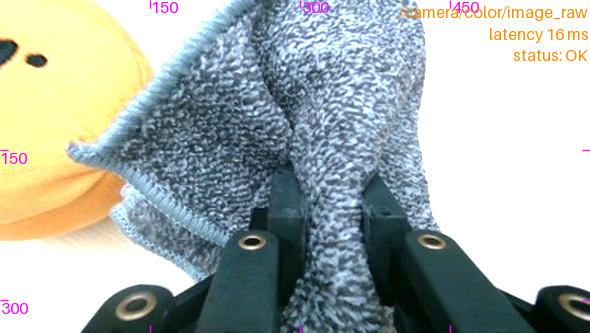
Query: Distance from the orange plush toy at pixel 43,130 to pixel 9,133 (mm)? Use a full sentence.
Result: distance from pixel 9,133 to the orange plush toy at pixel 43,130 is roughly 10 mm
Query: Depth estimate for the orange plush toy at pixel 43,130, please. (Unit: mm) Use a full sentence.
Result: In camera coordinates, the orange plush toy at pixel 43,130 has a depth of 122 mm.
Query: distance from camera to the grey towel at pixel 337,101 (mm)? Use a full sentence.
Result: The depth of the grey towel at pixel 337,101 is 91 mm.
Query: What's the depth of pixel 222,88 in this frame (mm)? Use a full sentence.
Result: Pixel 222,88 appears at a camera distance of 94 mm.
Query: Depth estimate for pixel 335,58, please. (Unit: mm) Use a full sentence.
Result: The camera sees pixel 335,58 at a depth of 94 mm.
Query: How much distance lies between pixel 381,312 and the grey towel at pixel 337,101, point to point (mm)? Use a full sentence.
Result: Taking depth into account, pixel 381,312 and the grey towel at pixel 337,101 are 54 mm apart.
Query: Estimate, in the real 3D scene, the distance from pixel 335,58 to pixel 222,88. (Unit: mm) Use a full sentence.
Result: The segment joining pixel 335,58 and pixel 222,88 has a length of 33 mm.
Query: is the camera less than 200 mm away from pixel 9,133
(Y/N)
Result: Y
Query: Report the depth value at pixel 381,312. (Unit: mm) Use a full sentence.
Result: The range from the camera to pixel 381,312 is 74 mm.
